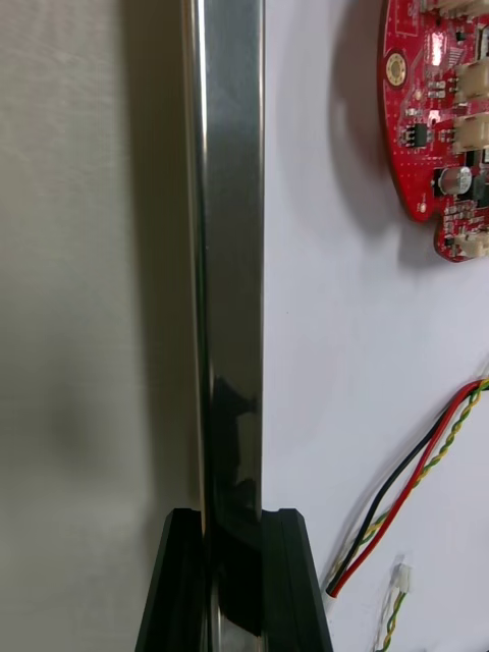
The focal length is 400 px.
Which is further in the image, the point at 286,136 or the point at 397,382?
the point at 397,382

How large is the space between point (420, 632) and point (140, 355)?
0.190 m

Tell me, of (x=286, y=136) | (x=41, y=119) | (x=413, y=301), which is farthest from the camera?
(x=413, y=301)

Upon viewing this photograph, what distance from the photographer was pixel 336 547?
143 mm

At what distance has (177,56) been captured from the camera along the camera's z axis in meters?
0.084

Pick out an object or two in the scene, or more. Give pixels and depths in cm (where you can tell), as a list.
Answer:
- table [82,306]: 8.9 cm
- tray [229,255]
- red circuit board [433,112]: 10.7 cm

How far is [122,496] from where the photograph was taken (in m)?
0.104

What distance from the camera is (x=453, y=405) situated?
0.149m

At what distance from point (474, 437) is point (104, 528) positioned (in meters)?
0.142

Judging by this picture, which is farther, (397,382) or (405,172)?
(397,382)

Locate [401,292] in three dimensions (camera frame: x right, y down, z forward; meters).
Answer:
(0.052, -0.010, 0.126)

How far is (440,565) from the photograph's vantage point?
0.174 metres

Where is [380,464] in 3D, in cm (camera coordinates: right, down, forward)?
(5.1, 4.9, 14.2)

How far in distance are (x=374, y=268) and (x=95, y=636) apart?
0.439 feet

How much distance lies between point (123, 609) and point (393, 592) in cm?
11.5

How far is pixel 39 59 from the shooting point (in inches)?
2.96

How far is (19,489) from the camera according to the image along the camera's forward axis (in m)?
0.093

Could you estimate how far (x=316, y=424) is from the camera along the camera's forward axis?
0.132 m
